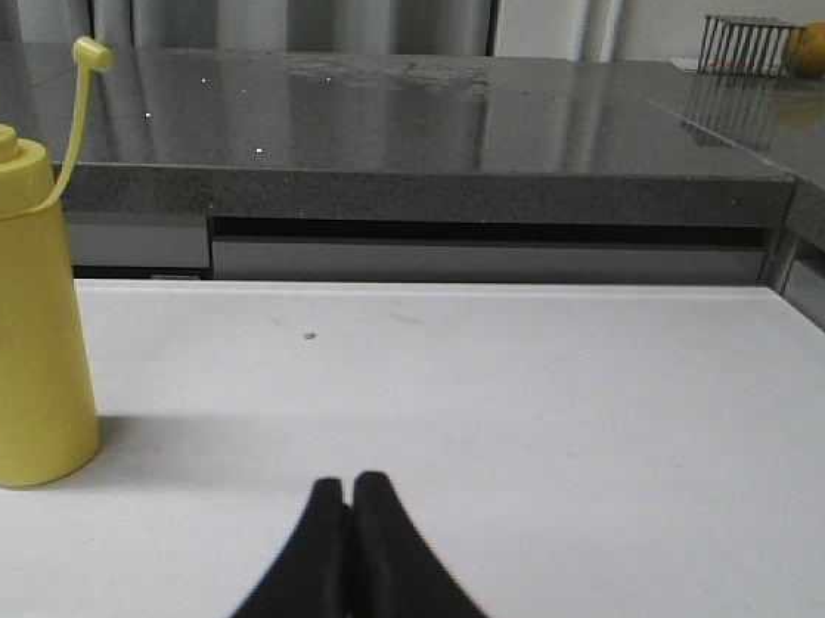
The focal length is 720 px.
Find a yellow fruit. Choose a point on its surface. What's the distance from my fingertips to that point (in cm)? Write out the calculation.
Where the fingertips would meet: at (368, 531), depth ≈ 11.7 cm
Yellow fruit: at (805, 53), depth ≈ 97.4 cm
Forward = object depth − fingertip depth = 97.4 − 11.7 = 85.7 cm
Right of the fingertips ≈ 60.3 cm
Down from the fingertips ≈ -40.3 cm
Distance = √(forward² + right² + down²) = √(85.7² + 60.3² + (-40.3)²) = 112.3 cm
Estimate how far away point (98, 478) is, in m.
0.378
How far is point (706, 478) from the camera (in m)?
0.393
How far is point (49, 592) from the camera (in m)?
0.315
